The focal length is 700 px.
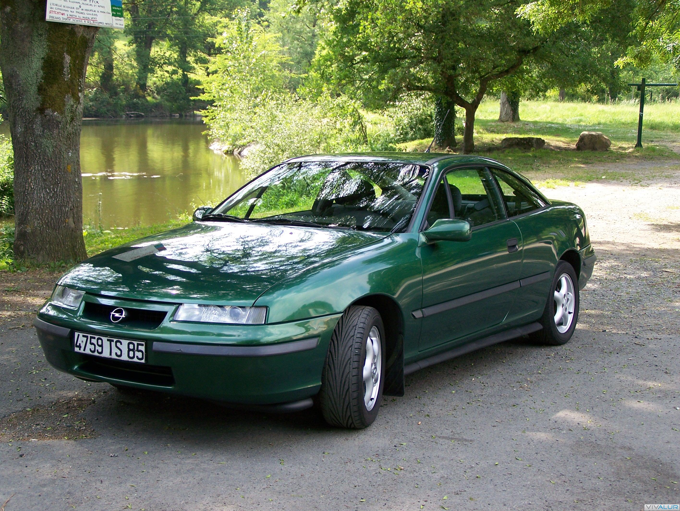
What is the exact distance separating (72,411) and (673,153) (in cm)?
2505

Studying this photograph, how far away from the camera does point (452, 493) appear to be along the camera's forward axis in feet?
10.5

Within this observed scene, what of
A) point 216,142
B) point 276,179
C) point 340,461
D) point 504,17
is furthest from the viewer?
point 216,142

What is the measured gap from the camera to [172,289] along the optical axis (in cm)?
360

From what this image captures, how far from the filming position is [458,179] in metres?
4.97

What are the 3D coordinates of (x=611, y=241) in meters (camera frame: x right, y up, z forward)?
(4.24, 0.22, 10.85)

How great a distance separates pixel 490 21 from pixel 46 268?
1731cm

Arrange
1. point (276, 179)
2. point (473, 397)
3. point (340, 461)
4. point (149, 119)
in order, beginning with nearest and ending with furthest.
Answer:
point (340, 461), point (473, 397), point (276, 179), point (149, 119)

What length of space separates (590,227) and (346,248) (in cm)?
935

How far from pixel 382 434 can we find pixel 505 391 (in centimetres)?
120

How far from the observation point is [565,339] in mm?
5898

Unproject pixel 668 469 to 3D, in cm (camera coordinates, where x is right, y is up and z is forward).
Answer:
(167, -109, 353)

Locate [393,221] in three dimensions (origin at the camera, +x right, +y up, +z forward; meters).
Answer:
(0.35, 0.22, 4.53)

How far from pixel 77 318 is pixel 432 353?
7.09ft

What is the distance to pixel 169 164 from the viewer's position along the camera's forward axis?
32000mm

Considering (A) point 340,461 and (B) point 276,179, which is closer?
(A) point 340,461

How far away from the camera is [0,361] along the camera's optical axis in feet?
16.7

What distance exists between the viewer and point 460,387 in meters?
4.77

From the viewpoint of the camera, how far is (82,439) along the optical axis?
3699 millimetres

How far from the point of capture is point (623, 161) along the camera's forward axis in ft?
76.1

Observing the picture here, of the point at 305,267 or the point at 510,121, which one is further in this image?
the point at 510,121

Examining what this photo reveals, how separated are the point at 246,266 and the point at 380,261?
2.52 feet

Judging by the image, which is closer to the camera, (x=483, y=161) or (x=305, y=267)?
(x=305, y=267)
